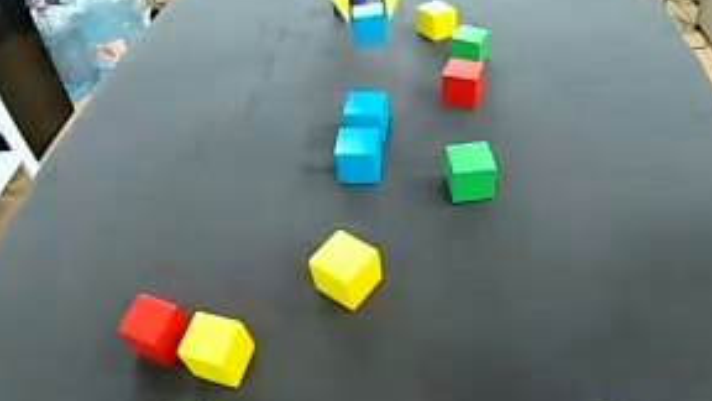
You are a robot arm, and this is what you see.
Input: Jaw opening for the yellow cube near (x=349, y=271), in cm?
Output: Around 4.0 centimeters, I'd say.
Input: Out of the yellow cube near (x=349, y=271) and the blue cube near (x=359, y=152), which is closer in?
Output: The closer one is the yellow cube.
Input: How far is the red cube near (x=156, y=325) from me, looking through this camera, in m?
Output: It's about 0.284 meters away.
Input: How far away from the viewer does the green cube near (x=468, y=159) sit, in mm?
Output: Close to 359 millimeters.
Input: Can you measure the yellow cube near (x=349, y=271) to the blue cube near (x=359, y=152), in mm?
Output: About 104 millimeters.
